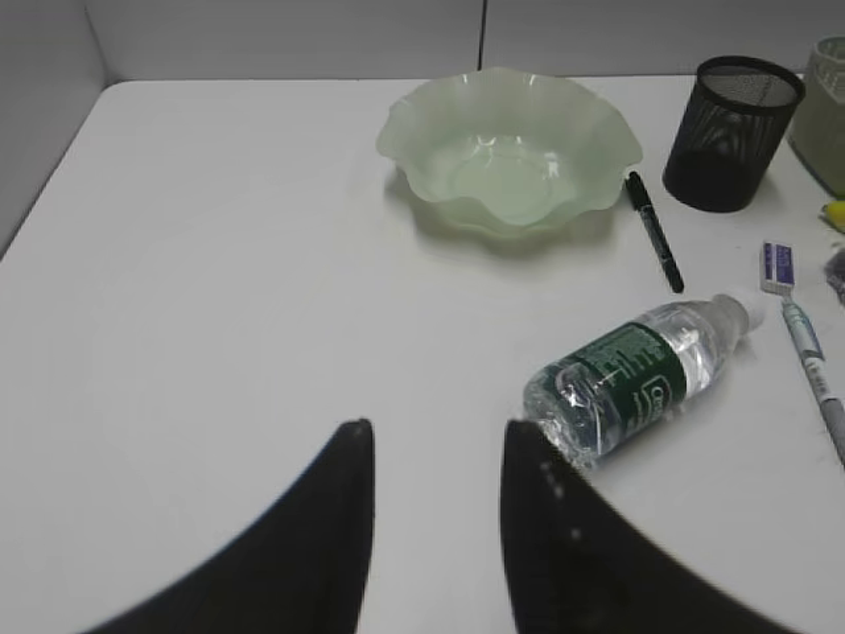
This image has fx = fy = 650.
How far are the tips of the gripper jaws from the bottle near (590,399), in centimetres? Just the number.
25.8
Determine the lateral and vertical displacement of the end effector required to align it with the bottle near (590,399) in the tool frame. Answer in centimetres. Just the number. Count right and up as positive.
(8.9, -10.9)
